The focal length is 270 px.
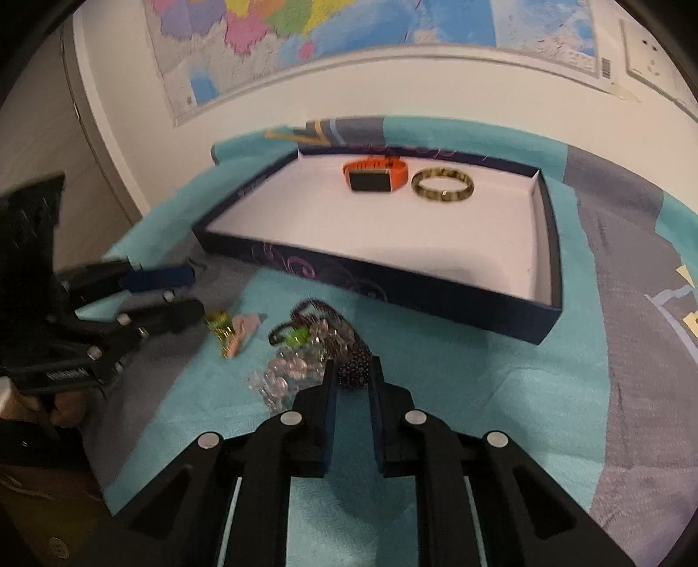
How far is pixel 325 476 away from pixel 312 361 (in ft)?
0.189

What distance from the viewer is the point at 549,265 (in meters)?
0.134

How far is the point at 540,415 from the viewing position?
0.097 meters

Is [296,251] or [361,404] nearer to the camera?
[361,404]

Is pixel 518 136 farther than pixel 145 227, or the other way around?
pixel 145 227

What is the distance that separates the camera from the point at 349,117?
341mm

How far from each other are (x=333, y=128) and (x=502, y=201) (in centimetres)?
28.5

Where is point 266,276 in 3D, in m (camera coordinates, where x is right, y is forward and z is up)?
(-0.064, 0.198, 0.020)

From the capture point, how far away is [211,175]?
44.8 cm

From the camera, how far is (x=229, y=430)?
0.404ft

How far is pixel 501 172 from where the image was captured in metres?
0.214

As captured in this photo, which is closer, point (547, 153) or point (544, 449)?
point (544, 449)

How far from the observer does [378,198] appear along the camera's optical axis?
9.33 inches

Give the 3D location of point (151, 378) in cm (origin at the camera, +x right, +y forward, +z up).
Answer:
(-15.0, 15.4, -5.7)

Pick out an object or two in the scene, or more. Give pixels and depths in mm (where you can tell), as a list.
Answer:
- dark blue tray (393, 290): 148 mm
- dark beaded bracelet (349, 358)
- green ring (299, 336)
- orange smartwatch (375, 175): 230 mm
- mottled bangle (443, 186)
- gold-green bracelet (220, 327)

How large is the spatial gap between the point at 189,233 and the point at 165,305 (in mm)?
205

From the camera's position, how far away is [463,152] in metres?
0.222

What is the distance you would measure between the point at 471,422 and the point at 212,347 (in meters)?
0.162
